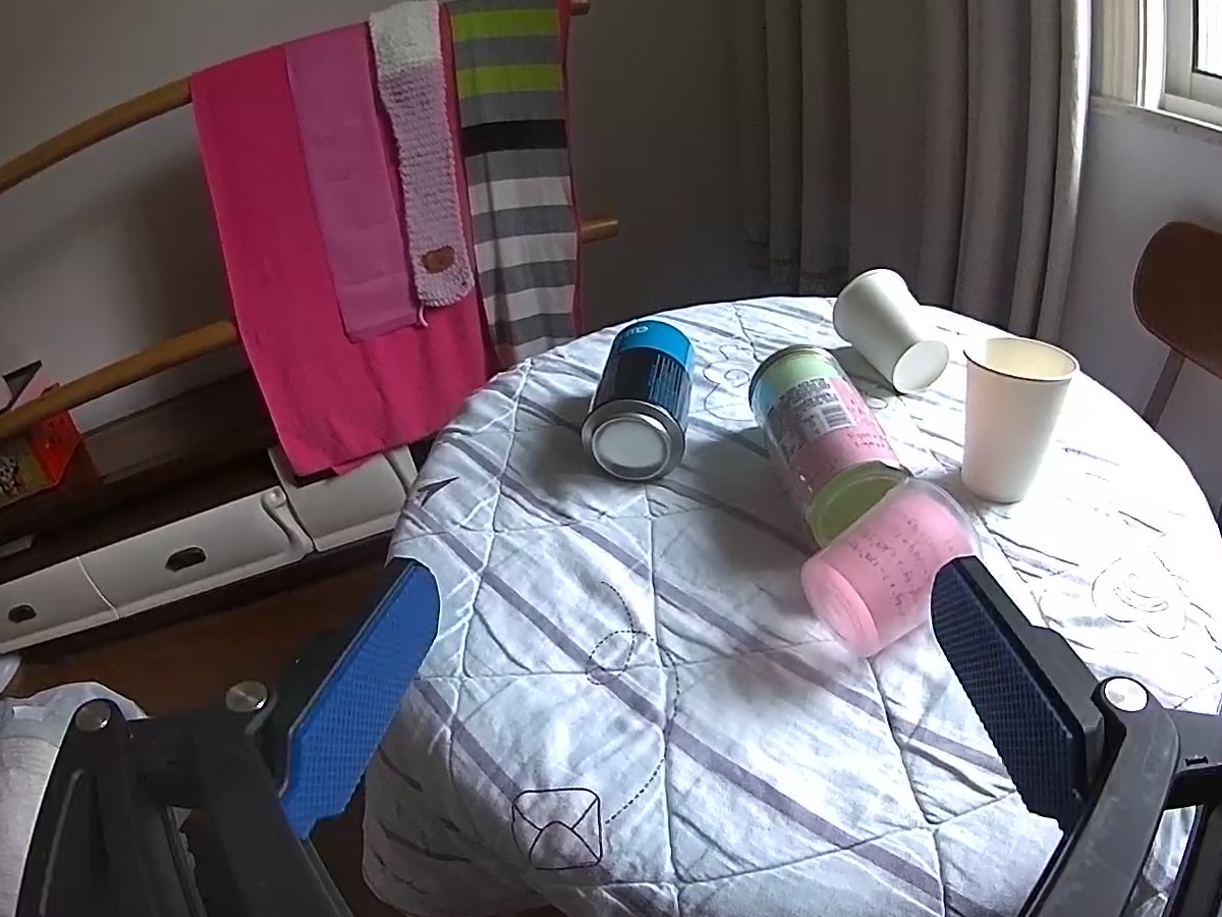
Let's figure out how wide the blue can located at (634, 425) is. Give it in inches. Leave out the unit.
2.3
Is the blue can located at (634, 425) farther from the camera than the pink plastic cup located at (867, 586), or is it the other way around?
blue can
Taking depth into account, what's the distance between the pink plastic cup located at (867, 586) and the quilted white cloth located at (629, 733), in inches? Leave out the unit.
4.8
